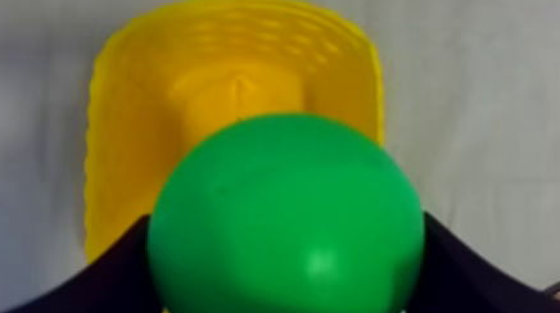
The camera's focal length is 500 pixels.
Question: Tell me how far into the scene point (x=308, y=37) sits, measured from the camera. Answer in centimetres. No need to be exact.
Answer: 34 centimetres.

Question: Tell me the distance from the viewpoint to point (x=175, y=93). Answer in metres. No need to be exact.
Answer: 0.39 metres.

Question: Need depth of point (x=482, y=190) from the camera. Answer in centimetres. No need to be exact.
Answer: 42 centimetres.

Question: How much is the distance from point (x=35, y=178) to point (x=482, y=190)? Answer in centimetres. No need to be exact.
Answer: 40 centimetres.

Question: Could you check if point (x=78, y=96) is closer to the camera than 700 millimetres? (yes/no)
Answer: Yes.

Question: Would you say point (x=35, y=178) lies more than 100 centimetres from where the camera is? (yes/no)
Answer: No.

